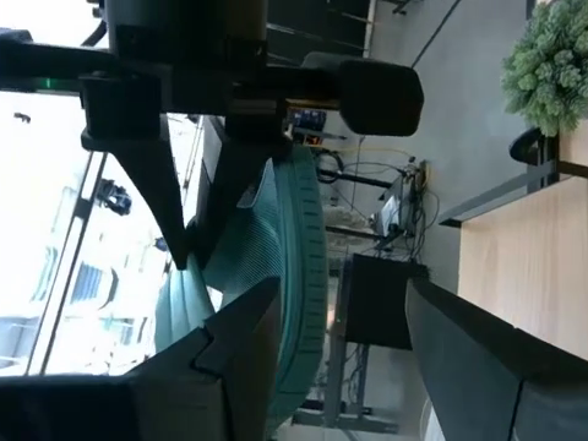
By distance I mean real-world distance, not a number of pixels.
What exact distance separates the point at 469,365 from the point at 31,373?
2.893 meters

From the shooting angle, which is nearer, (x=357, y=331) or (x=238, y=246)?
(x=238, y=246)

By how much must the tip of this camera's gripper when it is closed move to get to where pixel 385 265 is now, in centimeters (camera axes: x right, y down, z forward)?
(62.4, 29.2, 263.7)

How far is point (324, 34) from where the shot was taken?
4866mm

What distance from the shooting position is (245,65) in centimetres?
13.9

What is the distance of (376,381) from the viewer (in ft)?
10.897

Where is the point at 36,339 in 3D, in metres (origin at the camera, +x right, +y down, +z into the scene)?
(-1.540, 0.714, 2.399)

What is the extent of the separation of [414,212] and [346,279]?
2.787 feet

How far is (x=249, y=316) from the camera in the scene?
0.080m

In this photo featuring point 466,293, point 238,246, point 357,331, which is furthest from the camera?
point 357,331

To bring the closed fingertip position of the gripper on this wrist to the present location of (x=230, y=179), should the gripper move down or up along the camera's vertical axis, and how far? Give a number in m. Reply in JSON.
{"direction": "up", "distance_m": 0.037}

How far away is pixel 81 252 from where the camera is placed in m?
2.664

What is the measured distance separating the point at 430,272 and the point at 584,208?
259.0 centimetres

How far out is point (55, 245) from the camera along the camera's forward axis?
9.596 feet

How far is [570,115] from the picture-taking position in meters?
0.433

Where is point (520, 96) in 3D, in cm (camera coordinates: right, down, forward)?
(27.1, -14.9, 46.4)

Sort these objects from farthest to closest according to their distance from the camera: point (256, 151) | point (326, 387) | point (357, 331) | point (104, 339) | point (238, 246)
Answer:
point (104, 339) > point (326, 387) > point (357, 331) > point (238, 246) > point (256, 151)

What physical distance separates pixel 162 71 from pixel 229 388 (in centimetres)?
11.2

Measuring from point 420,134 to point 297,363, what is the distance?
11.413ft

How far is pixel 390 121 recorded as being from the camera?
15.8 cm

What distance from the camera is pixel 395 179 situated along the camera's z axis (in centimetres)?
343.9

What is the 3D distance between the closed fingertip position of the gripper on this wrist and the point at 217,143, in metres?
0.082

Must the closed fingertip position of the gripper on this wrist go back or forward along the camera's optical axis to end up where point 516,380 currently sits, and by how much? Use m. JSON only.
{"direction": "back", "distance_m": 0.051}

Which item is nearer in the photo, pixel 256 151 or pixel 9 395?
pixel 9 395

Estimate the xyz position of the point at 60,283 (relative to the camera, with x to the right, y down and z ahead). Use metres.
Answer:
(-1.452, 0.393, 2.503)

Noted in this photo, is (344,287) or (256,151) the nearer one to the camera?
(256,151)

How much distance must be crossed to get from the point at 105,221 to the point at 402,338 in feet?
10.797
